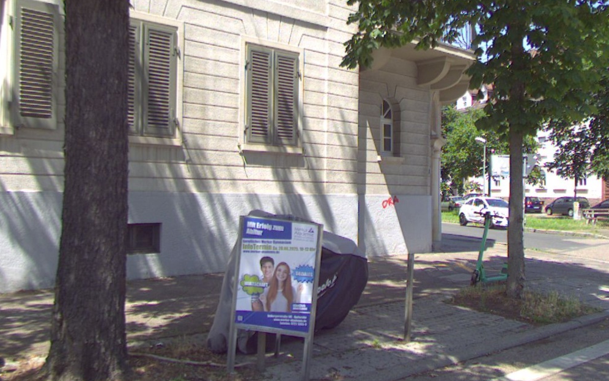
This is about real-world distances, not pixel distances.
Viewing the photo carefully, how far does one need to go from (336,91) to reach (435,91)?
438cm

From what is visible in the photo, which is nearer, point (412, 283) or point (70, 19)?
point (70, 19)

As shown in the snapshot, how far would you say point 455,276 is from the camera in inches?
404

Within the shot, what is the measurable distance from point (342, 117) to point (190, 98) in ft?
11.4

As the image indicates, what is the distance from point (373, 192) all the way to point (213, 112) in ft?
14.6

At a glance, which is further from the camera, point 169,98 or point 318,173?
point 318,173

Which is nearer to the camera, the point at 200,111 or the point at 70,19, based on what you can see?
the point at 70,19

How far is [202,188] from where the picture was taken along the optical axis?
32.3 ft

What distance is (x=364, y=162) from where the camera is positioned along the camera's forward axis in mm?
12840

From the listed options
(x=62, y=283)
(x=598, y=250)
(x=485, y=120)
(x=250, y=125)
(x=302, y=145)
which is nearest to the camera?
(x=62, y=283)

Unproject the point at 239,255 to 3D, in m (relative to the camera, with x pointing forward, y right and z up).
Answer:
(4.90, -0.53, -0.51)

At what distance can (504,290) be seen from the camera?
28.7ft

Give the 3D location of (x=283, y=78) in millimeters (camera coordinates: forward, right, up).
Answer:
(10993, -384, 1953)

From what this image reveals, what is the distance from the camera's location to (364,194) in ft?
42.0

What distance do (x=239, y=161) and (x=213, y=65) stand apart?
161cm

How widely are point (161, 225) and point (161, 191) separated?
0.51 m

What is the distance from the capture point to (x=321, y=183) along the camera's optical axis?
11686 mm

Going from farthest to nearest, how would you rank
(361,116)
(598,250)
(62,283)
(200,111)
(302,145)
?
(598,250)
(361,116)
(302,145)
(200,111)
(62,283)

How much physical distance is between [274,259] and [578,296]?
18.9ft

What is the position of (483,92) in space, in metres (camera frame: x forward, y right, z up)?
(8.66, 2.53, 1.33)

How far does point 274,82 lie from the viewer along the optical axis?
10.7 m

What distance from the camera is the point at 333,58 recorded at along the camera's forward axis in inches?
465

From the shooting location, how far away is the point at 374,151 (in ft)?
42.8
